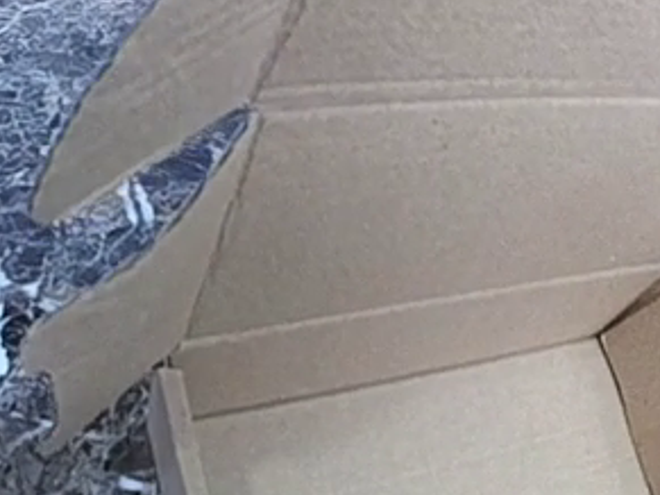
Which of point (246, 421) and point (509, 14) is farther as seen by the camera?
point (246, 421)

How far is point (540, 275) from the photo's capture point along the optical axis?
212 millimetres

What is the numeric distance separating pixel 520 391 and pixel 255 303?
13.6 cm

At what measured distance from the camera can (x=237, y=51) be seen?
0.327 ft

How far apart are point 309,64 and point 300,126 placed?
0.046 feet

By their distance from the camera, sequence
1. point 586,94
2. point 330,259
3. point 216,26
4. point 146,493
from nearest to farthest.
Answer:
point 216,26
point 586,94
point 330,259
point 146,493

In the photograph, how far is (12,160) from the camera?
9.99 inches

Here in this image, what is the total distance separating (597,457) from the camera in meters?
0.27

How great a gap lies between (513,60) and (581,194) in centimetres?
6.1

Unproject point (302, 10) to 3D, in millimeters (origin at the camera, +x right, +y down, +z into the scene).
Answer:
(-3, -30, 97)

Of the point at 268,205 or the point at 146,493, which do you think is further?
the point at 146,493

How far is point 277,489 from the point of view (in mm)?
228

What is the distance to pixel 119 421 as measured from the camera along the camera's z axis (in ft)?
0.73

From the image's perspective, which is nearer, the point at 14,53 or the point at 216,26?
the point at 216,26

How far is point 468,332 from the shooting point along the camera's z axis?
0.24m

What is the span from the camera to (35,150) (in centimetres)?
25.8

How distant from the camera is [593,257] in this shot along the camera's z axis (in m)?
0.21

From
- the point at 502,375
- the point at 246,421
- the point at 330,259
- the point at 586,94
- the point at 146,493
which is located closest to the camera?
the point at 586,94

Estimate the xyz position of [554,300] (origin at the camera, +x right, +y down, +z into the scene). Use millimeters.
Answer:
(70, 15, 235)

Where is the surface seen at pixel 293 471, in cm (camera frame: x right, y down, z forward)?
(-1.0, 6.8, 23.2)

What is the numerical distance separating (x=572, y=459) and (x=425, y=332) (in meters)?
0.09

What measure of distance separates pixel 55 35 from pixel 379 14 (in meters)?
0.22

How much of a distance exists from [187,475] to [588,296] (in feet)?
0.46
